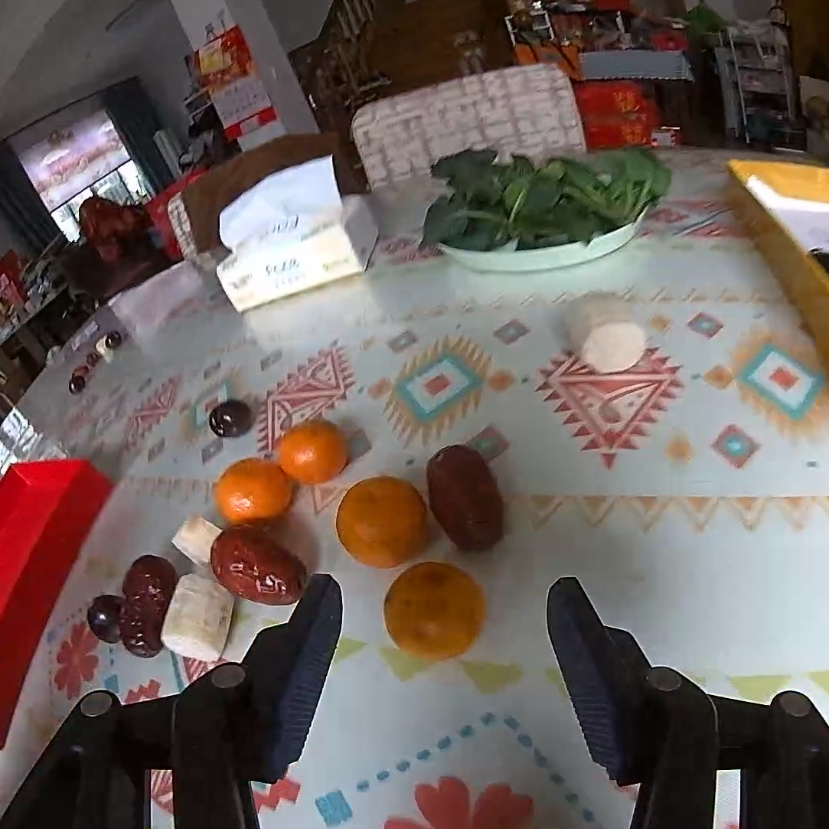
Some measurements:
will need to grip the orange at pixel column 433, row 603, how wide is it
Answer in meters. 0.032 m wide.
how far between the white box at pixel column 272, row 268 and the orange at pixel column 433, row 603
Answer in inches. approx 14.1 in
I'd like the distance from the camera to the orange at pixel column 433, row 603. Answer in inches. Roughly 5.6 in.
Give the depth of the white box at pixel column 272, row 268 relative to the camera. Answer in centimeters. The camera is 38.2 cm from the white box at pixel column 272, row 268.
